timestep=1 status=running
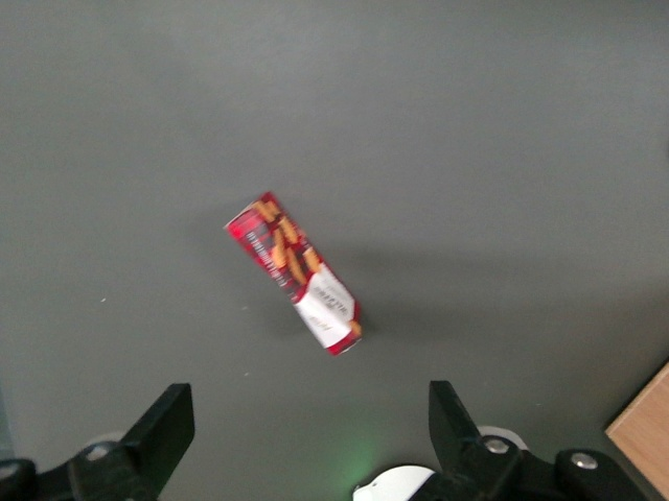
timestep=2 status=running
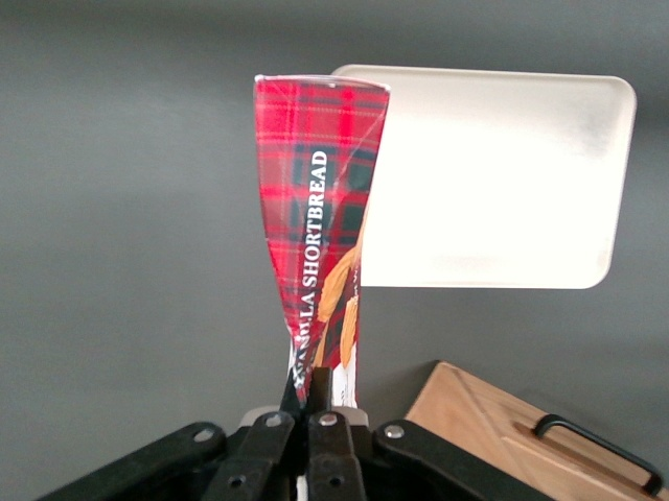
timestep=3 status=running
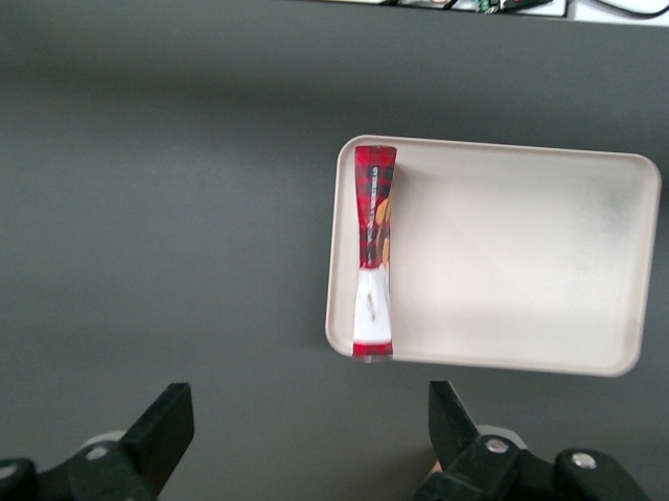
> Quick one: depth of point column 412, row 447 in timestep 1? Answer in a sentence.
Judging by eye, point column 412, row 447 in timestep 1 is 67.4 cm from the camera.
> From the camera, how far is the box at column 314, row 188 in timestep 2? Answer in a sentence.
The z-distance from the camera to the box at column 314, row 188 in timestep 2 is 12.3 cm.
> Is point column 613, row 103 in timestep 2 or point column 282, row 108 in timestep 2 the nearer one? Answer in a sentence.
Out of point column 613, row 103 in timestep 2 and point column 282, row 108 in timestep 2, closest to the camera is point column 282, row 108 in timestep 2.
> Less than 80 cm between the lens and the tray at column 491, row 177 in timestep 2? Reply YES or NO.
YES
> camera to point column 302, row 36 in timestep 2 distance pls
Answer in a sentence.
The picture puts point column 302, row 36 in timestep 2 at a depth of 46.3 cm.
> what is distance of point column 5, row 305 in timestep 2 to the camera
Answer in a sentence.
The camera depth at point column 5, row 305 in timestep 2 is 51.7 cm.
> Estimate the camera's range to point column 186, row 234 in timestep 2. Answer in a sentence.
The range from the camera to point column 186, row 234 in timestep 2 is 50.5 cm.
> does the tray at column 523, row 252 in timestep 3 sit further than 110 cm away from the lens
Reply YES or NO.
NO
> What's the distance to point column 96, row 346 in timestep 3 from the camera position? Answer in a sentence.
The camera is separated from point column 96, row 346 in timestep 3 by 50.8 cm.
